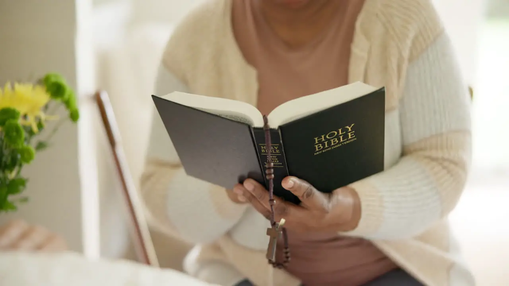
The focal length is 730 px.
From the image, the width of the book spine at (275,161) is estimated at 2.8 centimetres.
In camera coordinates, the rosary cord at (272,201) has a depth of 84.6 centimetres.
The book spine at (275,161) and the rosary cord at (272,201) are 5.4 centimetres apart.
